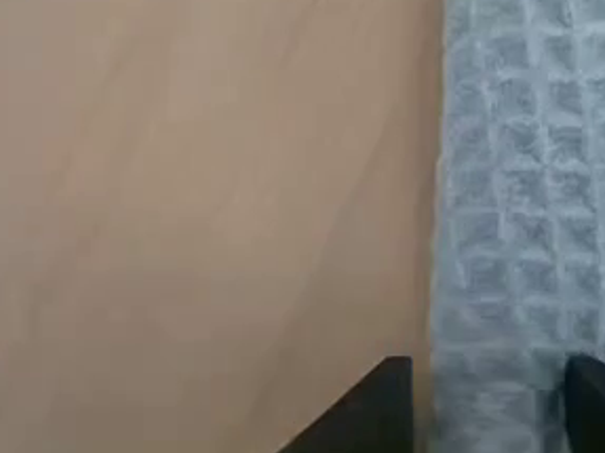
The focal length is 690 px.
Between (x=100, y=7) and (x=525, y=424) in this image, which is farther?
(x=100, y=7)

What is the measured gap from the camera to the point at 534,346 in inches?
4.29

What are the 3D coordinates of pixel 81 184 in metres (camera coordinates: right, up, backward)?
(-0.039, 0.007, -0.131)

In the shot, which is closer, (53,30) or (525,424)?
(525,424)

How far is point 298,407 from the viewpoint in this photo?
0.396 ft

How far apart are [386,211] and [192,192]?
35 millimetres

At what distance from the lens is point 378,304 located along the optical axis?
0.124 m

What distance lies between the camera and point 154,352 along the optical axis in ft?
0.408

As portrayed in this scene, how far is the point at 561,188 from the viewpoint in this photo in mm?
112

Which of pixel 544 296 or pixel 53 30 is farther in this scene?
pixel 53 30

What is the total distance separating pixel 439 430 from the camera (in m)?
0.111

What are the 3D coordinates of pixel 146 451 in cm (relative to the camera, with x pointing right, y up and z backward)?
(-2.6, -3.9, -12.1)

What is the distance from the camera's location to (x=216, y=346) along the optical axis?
0.124 metres

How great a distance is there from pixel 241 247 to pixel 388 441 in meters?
0.052

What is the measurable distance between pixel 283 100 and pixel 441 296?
4.8cm

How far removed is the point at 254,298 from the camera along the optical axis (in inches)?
4.93

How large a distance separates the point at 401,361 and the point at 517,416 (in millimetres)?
25

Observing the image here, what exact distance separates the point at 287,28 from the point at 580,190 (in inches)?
2.47

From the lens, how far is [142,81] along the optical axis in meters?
0.134

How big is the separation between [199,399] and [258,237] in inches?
1.20

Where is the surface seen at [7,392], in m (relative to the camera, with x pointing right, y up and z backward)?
(-0.050, -0.029, -0.124)
